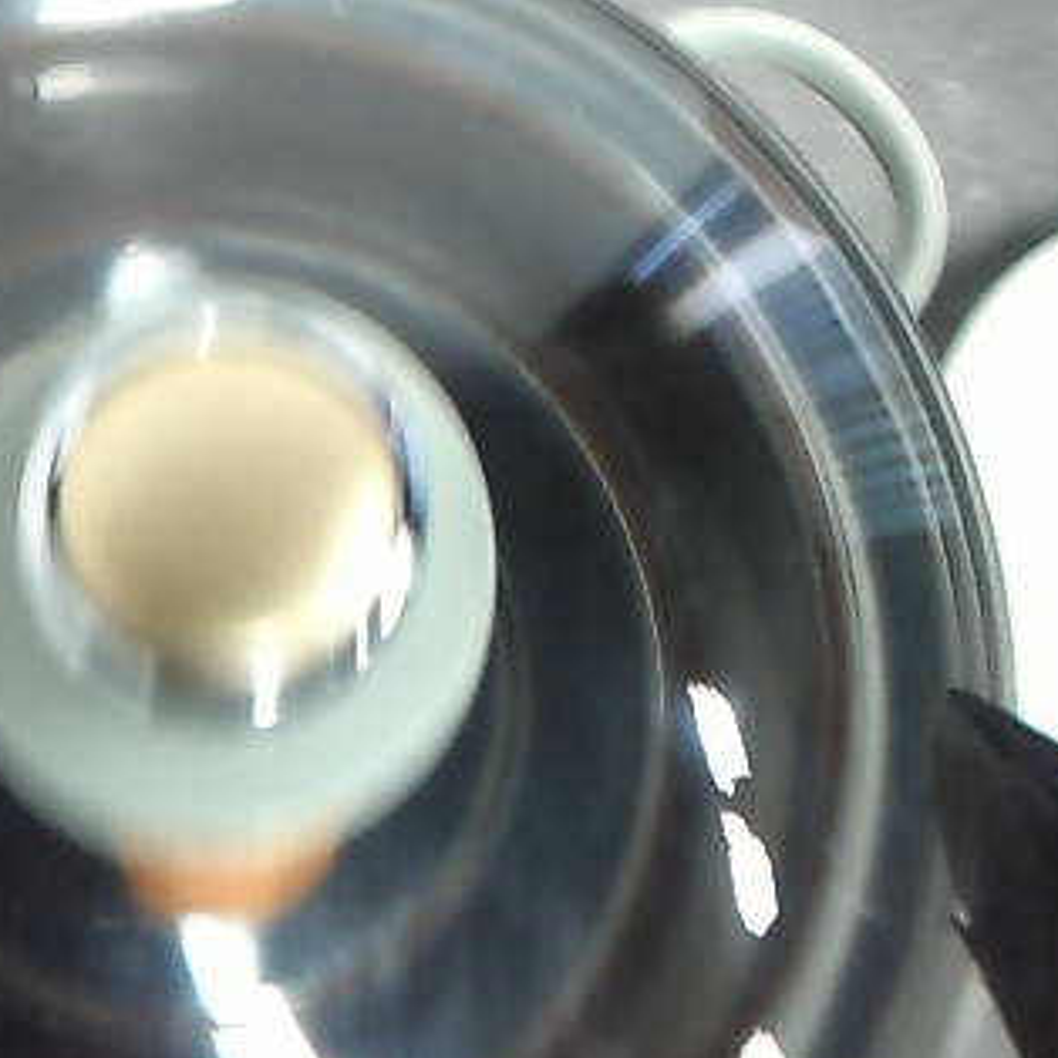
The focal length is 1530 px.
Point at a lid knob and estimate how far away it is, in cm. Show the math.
Pixel: (224, 527)
Opposite edges: (105, 392), (365, 623)
Apparent size = √((365 - 105)² + (623 - 392)²) = 348 px
Physical size ≈ 3.9 cm
Depth = focal length × physical size / apparent size = 1530 × 3.9 / 348 = 17.1 cm
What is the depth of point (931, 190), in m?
0.28
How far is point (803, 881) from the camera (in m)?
0.24
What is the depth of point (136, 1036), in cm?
29.8
